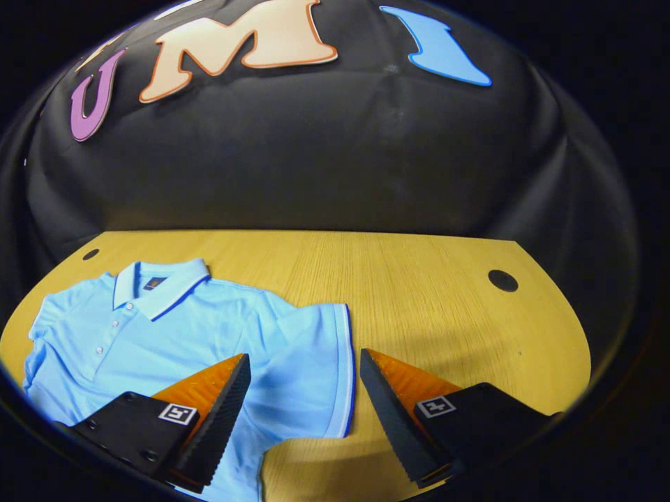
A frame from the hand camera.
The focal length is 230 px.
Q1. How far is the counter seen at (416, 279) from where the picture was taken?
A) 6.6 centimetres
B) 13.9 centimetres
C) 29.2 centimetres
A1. C)

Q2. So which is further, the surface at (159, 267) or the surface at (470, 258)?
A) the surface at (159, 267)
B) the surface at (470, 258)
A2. B)

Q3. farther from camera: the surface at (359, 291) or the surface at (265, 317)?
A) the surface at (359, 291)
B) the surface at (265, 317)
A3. A)

